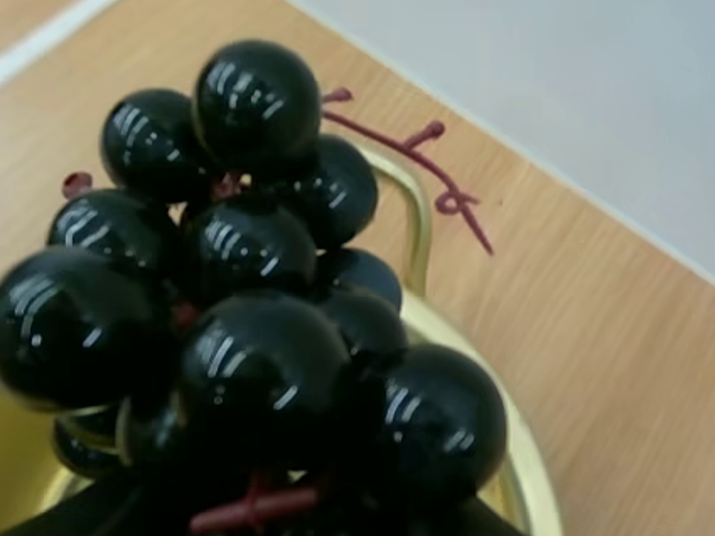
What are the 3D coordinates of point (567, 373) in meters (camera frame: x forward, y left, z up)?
(0.247, -0.080, -0.040)

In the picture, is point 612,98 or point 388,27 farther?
point 388,27

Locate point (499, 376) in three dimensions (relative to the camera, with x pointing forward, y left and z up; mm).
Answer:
(243, -54, -41)

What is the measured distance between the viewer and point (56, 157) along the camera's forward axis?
0.272m

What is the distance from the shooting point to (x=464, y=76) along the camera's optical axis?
29.4 centimetres

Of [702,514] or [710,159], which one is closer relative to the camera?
[702,514]

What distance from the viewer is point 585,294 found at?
0.859 feet

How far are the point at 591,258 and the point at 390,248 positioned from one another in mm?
84

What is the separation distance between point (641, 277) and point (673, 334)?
0.087 feet

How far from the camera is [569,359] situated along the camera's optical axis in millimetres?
250

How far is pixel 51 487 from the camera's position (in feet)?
0.656

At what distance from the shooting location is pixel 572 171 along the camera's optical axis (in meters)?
0.283

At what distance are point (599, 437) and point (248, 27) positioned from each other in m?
0.235

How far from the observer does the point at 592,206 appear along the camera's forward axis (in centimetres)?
28.0

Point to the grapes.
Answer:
(241, 329)

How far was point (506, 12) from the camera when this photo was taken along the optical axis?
0.930 ft

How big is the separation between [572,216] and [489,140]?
1.96 inches

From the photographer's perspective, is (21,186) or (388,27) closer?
(21,186)
